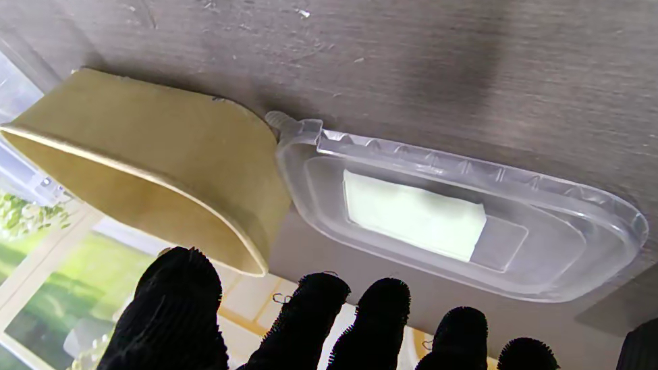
Give me the range from the camera to the point at (61, 44). -> Somewhere near 20.7 cm.
Nearer to camera: the point at (85, 247), or the point at (61, 27)? -> The point at (61, 27), I think.
Compute the depth of the point at (322, 205) in camera coordinates. -> About 23.2 cm from the camera.
Checking: how far is the point at (268, 281) from the point at (85, 247)? -> About 30.0 cm, straight-line.
In terms of distance to the camera, which is greater: the point at (38, 125) or the point at (268, 281)? -> The point at (268, 281) is further away.
